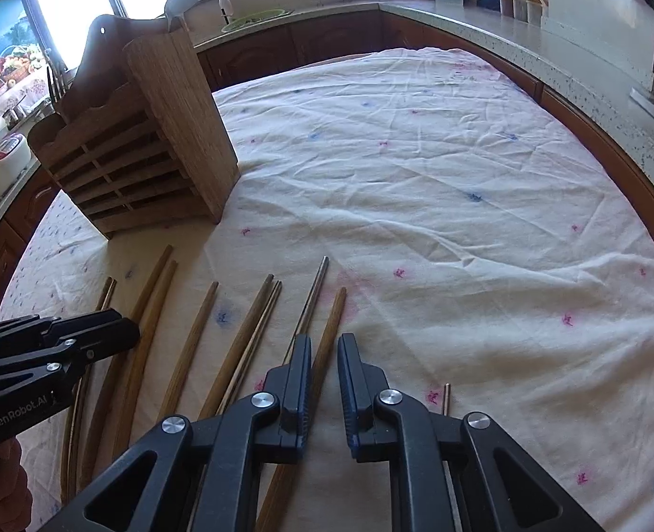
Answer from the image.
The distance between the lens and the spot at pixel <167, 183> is 17 centimetres.
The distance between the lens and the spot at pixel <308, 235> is 17 centimetres.
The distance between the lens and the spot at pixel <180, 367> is 13 centimetres.
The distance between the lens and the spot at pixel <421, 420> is 7 centimetres.
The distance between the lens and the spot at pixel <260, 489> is 9 centimetres.
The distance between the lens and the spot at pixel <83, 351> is 10 centimetres.
